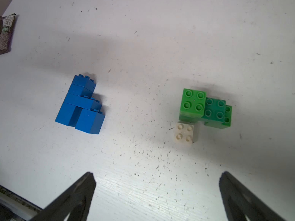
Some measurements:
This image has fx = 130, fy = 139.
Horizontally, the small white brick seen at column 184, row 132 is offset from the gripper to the right.
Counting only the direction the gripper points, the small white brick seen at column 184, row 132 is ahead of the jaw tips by 117 mm.
